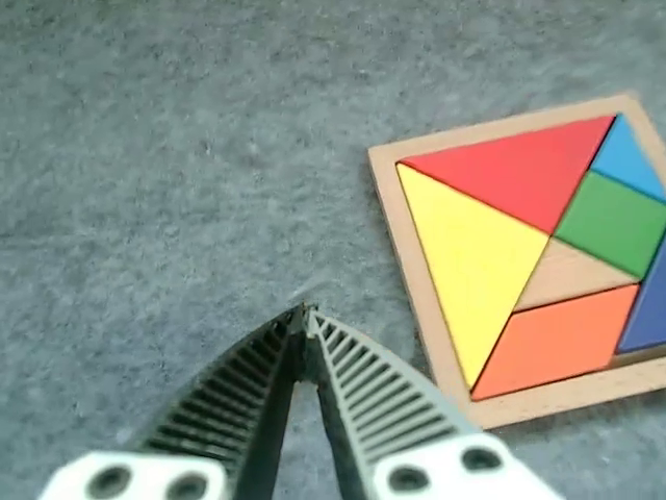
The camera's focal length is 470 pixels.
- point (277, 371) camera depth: 10 cm
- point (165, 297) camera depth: 19 cm
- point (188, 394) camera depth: 9 cm
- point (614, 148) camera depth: 19 cm
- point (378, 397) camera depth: 9 cm
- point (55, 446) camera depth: 18 cm
